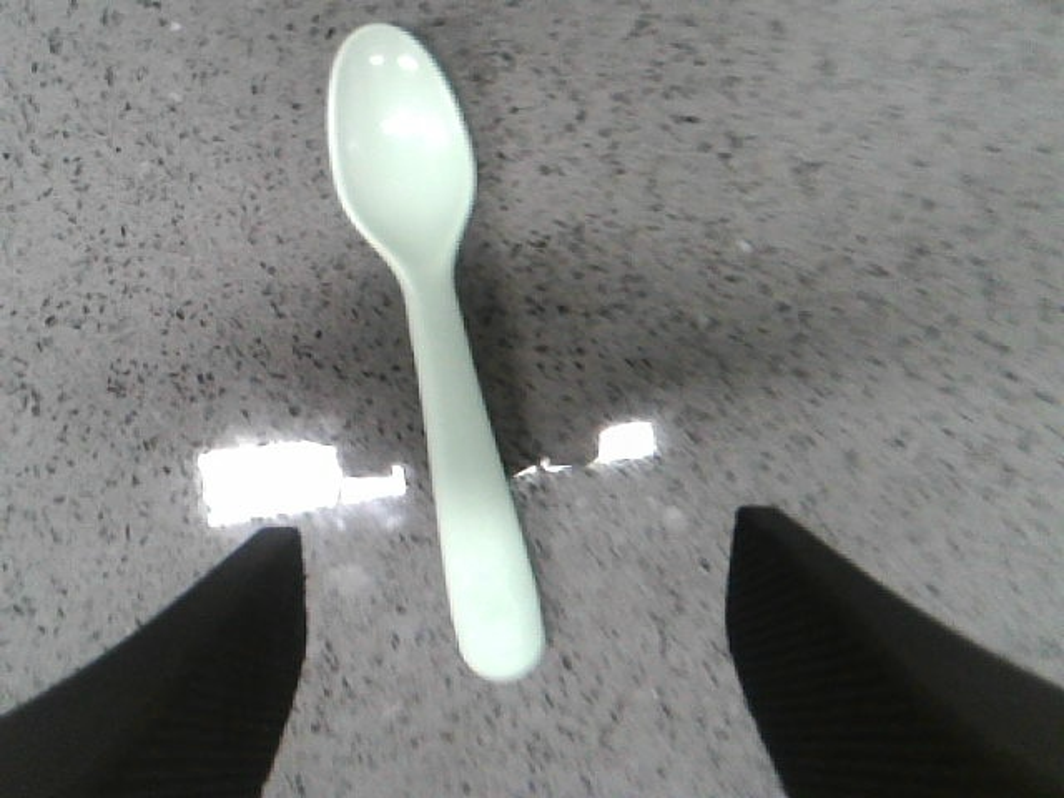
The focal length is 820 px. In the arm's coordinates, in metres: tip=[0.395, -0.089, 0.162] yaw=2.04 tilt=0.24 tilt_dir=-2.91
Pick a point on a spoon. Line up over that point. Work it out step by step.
Spoon: pixel (401, 148)
Going straight down, the gripper lands at: (489, 443)
Error right in the image: about -0.020 m
Error up in the image: about 0.069 m
Image right, in the arm's axes = (cos(yaw), sin(yaw)) = (cos(2.04), sin(2.04)) = (-0.452, 0.892)
Image up, in the arm's axes = (-sin(yaw), cos(yaw)) = (-0.892, -0.452)
Move = error right * image right + error up * image up = -0.020 * (-0.452, 0.892) + 0.069 * (-0.892, -0.452) = (-0.053, -0.049) m
Target = tip + move = (0.395, -0.089) + (-0.053, -0.049) = (0.342, -0.138) m
Distance to move = sqrt((-0.053)^2 + (-0.049)^2) = 0.072 m
Already lined up (within 0.02 m)? 0.072 >= 0.02, so no
